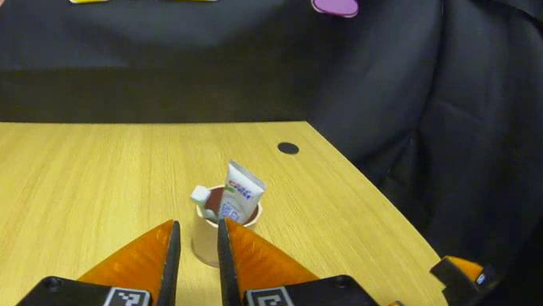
Query: Tell me how far into the scene the surface at (31, 181) sits, measured from the camera. Report lengths in centimeters. No need to be exact.
Result: Around 32 centimetres
Query: Tell me how far into the scene the surface at (3, 15) sits, measured from the camera. Report lengths in centimeters. No need to be exact.
Result: Around 20 centimetres
Query: Tell me how far into the scene the surface at (158, 30) sits, measured from the camera. Report lengths in centimeters. No need to be exact.
Result: Around 37 centimetres
Query: Tell me how far into the scene the surface at (75, 21) sits, measured from the camera. Report lengths in centimeters. No need to be exact.
Result: Around 29 centimetres
Query: Tell me how far into the scene the surface at (236, 293) sits, measured from the camera. Report lengths in centimeters. No need to be exact.
Result: Around 8 centimetres
Query: Tell me how far into the scene the surface at (111, 221) sits, measured from the camera. Report lengths in centimeters. No need to be exact.
Result: Around 34 centimetres
